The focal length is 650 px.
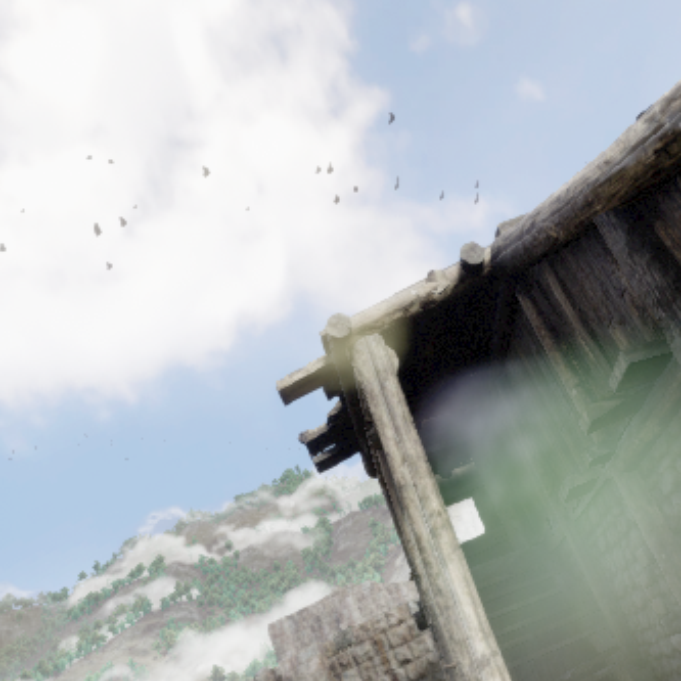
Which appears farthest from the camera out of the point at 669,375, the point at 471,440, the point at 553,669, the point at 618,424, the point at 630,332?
the point at 471,440

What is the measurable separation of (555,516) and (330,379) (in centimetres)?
401

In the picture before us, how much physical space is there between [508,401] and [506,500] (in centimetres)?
236

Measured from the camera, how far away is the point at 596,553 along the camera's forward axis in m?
7.97

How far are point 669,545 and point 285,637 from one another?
38871mm

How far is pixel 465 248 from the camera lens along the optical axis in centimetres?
794

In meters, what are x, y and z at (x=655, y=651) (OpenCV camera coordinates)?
(3.57, 3.53, 6.84)

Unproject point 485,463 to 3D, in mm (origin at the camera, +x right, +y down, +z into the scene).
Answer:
(2633, 2223, 11324)

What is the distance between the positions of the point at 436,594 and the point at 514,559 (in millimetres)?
4810

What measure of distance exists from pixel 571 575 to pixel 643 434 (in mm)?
4987

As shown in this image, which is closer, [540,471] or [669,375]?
[669,375]

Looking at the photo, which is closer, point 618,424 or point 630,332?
point 630,332

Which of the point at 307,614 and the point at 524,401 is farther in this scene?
the point at 307,614

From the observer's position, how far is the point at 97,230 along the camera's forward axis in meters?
75.6

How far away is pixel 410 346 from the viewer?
9.25 m

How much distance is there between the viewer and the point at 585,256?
5918 millimetres

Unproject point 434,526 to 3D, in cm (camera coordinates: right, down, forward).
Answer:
(97, 189, 639)

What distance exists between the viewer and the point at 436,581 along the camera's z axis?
20.1ft

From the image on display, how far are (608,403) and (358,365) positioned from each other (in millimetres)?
3203

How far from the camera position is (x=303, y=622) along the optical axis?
40.3m

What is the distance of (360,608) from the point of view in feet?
127

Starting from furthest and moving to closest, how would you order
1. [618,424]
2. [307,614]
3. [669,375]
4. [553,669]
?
1. [307,614]
2. [553,669]
3. [618,424]
4. [669,375]

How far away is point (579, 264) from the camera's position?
6.10 meters
